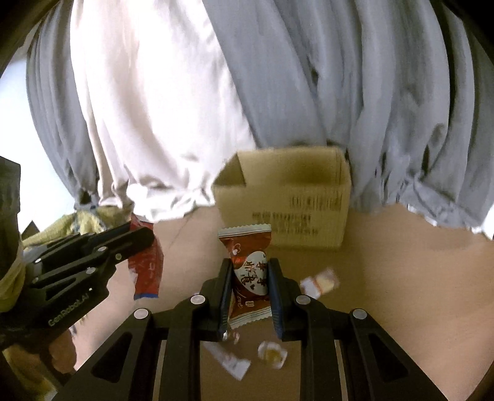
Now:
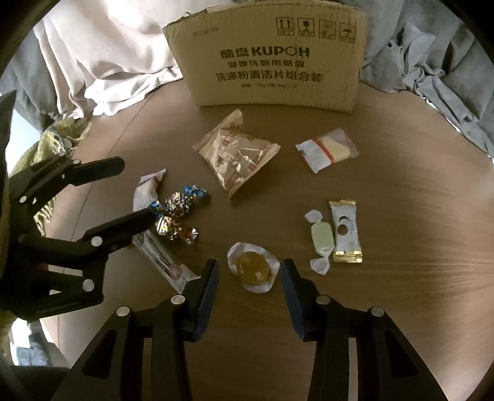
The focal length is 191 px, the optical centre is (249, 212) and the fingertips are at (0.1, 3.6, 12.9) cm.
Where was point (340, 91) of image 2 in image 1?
[330, 238]
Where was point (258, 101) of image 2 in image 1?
[276, 244]
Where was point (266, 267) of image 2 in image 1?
[280, 355]
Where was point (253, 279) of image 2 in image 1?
[272, 361]
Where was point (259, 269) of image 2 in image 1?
[276, 355]
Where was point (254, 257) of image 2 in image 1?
[273, 350]
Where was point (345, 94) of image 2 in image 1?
[334, 239]
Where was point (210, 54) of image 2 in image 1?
[244, 213]
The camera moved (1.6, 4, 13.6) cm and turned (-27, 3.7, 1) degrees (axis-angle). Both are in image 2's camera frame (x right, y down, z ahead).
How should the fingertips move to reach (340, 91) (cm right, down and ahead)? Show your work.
Match in image 1: (330, 238)
Lens distortion: too large to triangulate
Depth: about 18.0 cm
Right of the camera: about 11.1 cm
Down from the camera: about -14.9 cm
Offset = (right, down, depth) - fingertips = (11.1, -14.9, 18.0) - (0.1, 3.6, 12.9) = (11.0, -18.5, 5.1) cm
Would closing now pinch that exact spot? no
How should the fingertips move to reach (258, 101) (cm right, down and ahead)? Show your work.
Match in image 1: (276, 244)
Lens distortion: too large to triangulate
Depth: about 23.4 cm
Right of the camera: about 1.3 cm
Down from the camera: about -15.4 cm
Offset = (right, down, depth) - fingertips = (1.3, -15.4, 23.4) - (0.1, 3.6, 12.9) = (1.2, -19.0, 10.5) cm
Would closing now pinch that exact spot? no
